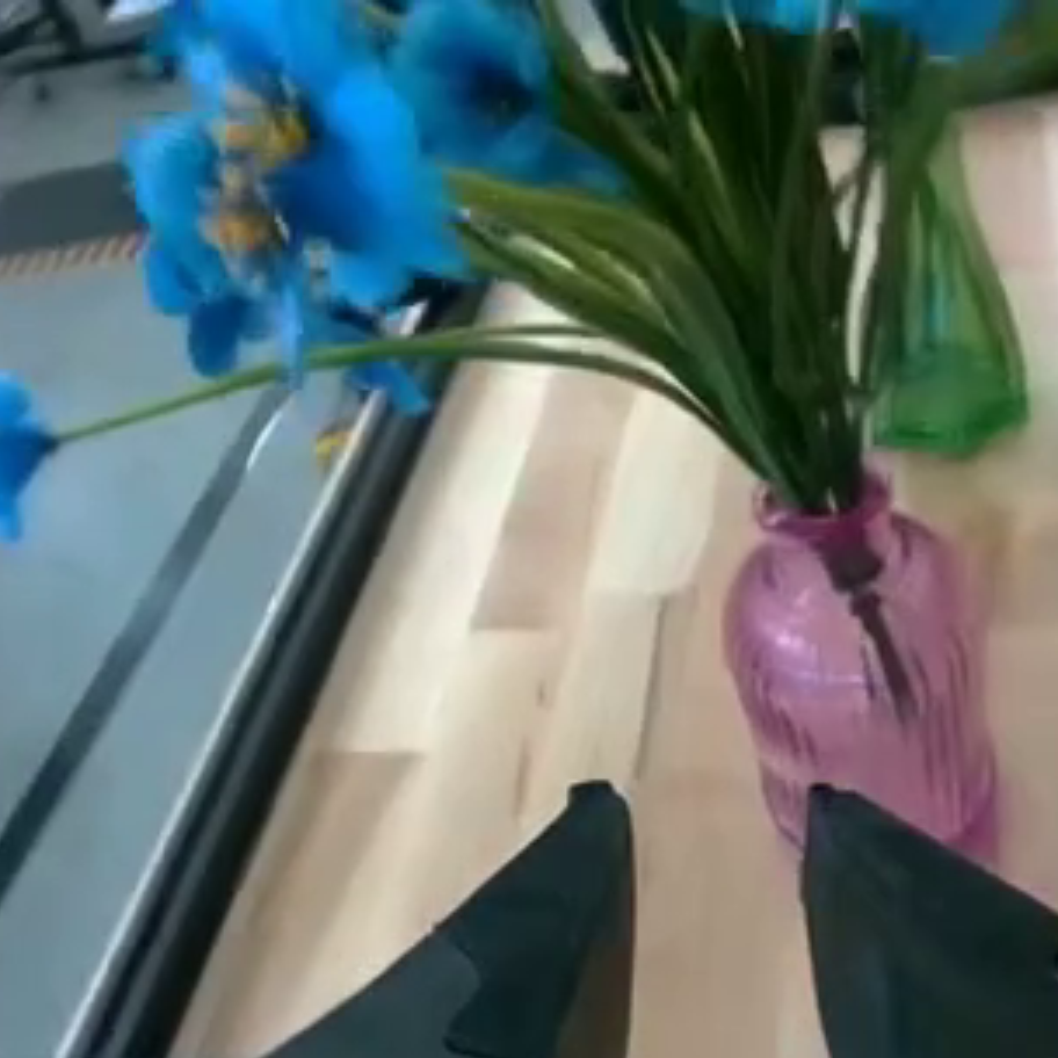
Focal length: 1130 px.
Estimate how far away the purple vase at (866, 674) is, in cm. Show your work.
Actual span ≈ 5.8 cm
Opposite edges: (738, 692), (969, 661)
Span in the image = sqrt((969 - 738)^2 + (692 - 661)^2) = 233 px
Depth = focal length * actual span / span in the image = 1130 * 5.8 / 233 = 28.1 cm
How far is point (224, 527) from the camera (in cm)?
202.4
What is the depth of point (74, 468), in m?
2.276
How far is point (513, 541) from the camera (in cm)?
44.8
